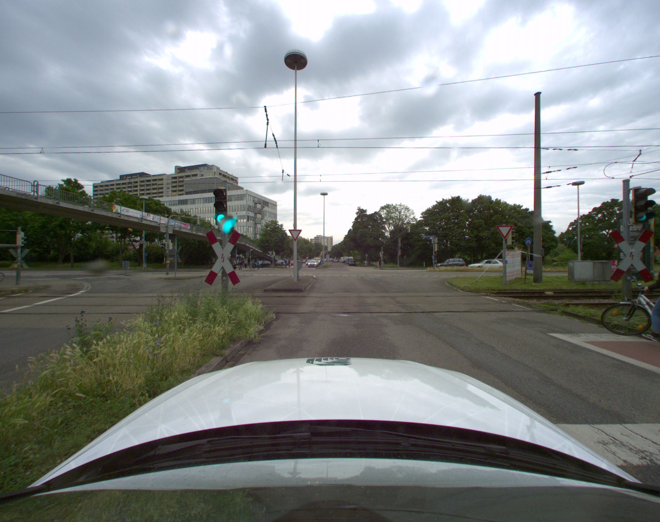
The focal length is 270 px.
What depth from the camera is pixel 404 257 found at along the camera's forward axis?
61489 millimetres

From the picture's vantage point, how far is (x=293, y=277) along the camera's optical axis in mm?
20633

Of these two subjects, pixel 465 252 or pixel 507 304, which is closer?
pixel 507 304

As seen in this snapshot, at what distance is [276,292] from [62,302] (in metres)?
8.12

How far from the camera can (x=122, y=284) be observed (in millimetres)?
16444

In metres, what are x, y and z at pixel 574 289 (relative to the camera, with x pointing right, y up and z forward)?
(12.59, -1.45, 14.27)

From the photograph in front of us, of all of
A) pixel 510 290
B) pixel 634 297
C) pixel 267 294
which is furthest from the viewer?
pixel 510 290

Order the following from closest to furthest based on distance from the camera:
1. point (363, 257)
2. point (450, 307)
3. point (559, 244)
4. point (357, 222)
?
1. point (450, 307)
2. point (559, 244)
3. point (357, 222)
4. point (363, 257)

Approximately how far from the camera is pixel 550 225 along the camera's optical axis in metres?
49.6

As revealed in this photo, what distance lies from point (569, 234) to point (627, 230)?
51486 mm

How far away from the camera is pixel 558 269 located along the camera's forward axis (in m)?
30.4

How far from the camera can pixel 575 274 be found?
1536 centimetres

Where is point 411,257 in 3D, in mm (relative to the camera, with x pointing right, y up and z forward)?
(18124, 797, 60492)

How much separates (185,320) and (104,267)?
220 feet

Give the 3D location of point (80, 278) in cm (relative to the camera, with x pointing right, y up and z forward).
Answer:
(-2024, -136, 2168)

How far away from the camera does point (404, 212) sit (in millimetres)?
66120

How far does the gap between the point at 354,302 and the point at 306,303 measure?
1719mm

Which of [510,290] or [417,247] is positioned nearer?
[510,290]

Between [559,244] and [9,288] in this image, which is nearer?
[9,288]

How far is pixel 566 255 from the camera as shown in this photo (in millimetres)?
76759

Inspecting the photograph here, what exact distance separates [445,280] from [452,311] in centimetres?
1043

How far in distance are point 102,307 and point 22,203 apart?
18.0m

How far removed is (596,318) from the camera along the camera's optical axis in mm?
6526
